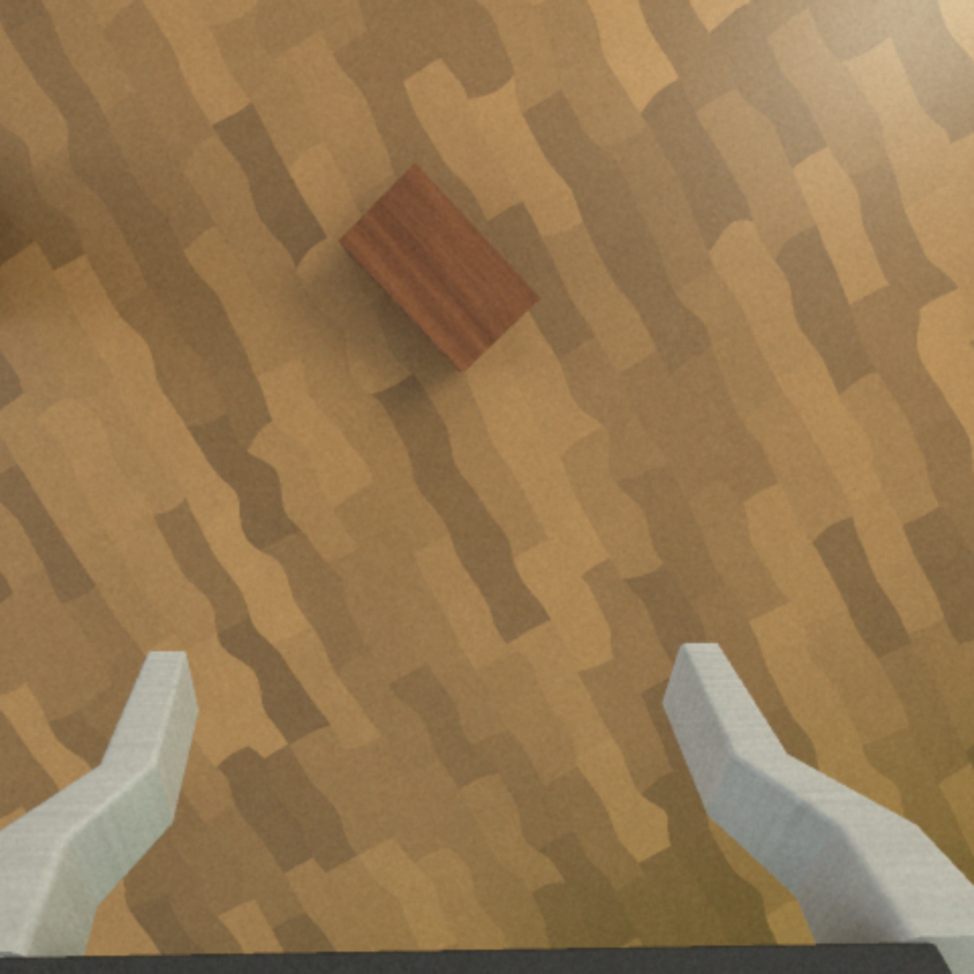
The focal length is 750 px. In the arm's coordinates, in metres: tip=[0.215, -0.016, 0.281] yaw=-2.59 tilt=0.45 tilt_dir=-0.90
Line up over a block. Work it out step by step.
Block: pixel (439, 268)
Going straight down, the gripper lands at: (420, 483)
Error right in the picture ≈ 0.007 m
Error up in the picture ≈ 0.100 m
Picture right, in the arm's axes = (cos(yaw), sin(yaw)) = (cos(-2.59), sin(-2.59)) = (-0.852, -0.524)
Picture up, in the arm's axes = (-sin(yaw), cos(yaw)) = (0.524, -0.852)
Move = error right × picture right + error up × picture up = 0.007 × (-0.852, -0.524) + 0.100 × (0.524, -0.852) = (0.046, -0.089) m
New position = tip + move = (0.215, -0.016) + (0.046, -0.089) = (0.261, -0.105) m
Length of the move = √(0.046² + (-0.089)²) = 0.100 m
Lined up to begin with (within 0.02 m)? 0.100 ≥ 0.02, so no
